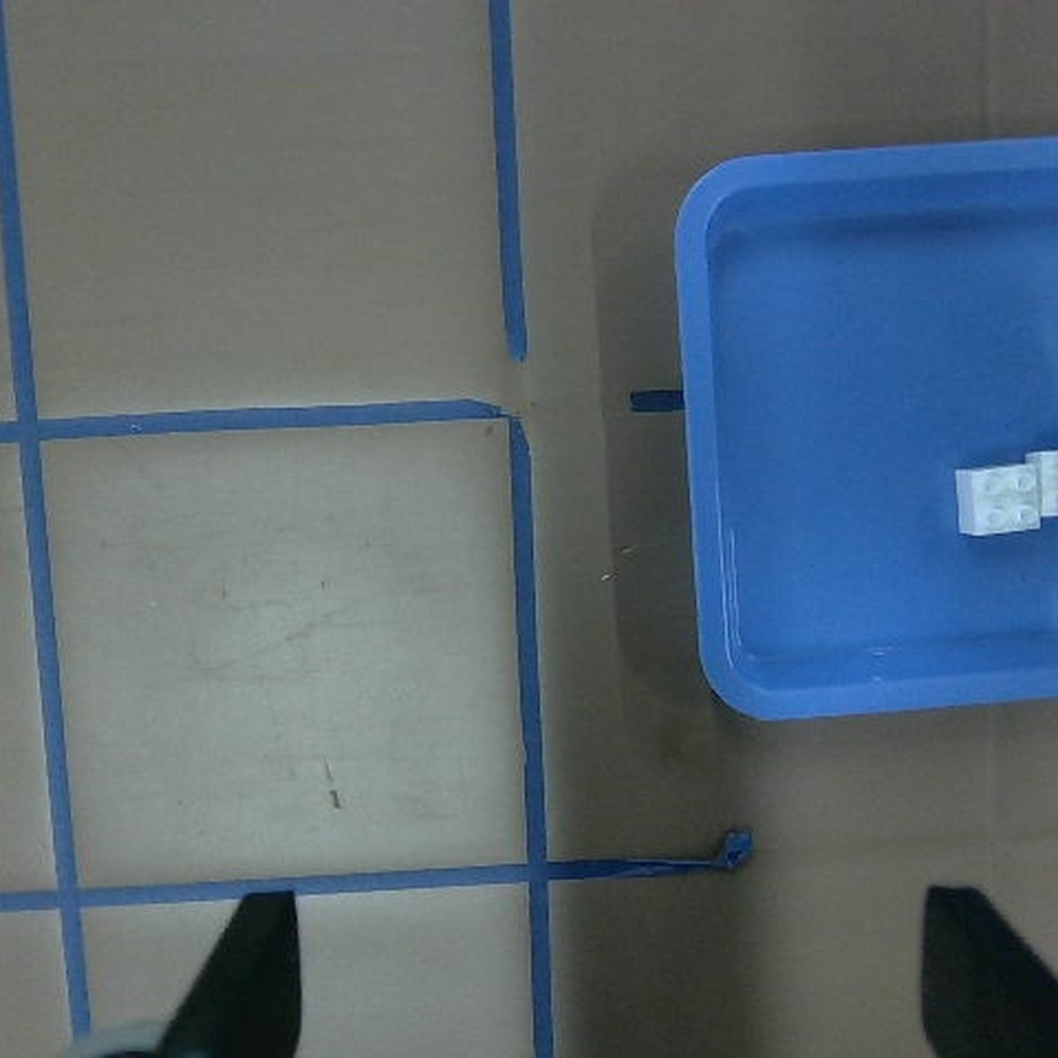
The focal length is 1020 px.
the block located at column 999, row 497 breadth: 3.7 centimeters
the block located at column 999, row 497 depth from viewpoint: 49.9 centimeters
